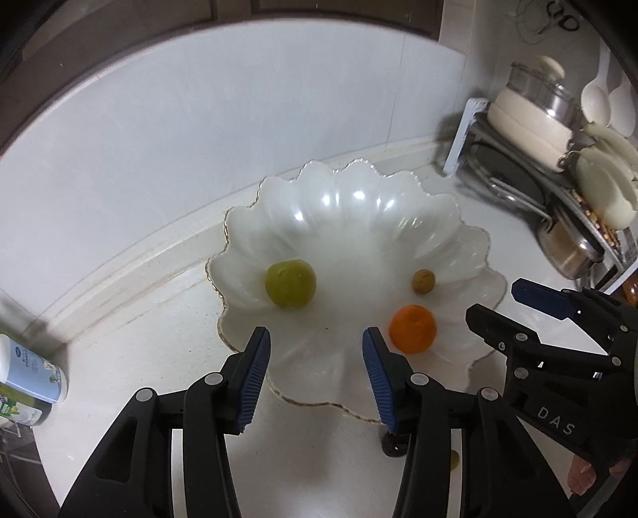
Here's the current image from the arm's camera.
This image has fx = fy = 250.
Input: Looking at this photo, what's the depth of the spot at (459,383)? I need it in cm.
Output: 14.9 centimeters
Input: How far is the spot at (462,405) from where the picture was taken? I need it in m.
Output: 0.064 meters
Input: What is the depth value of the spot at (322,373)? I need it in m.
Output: 0.195 meters
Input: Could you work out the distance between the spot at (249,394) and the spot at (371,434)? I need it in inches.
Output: 6.5 inches
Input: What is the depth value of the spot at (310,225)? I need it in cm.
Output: 29.4 centimeters
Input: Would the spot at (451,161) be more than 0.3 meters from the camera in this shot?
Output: yes
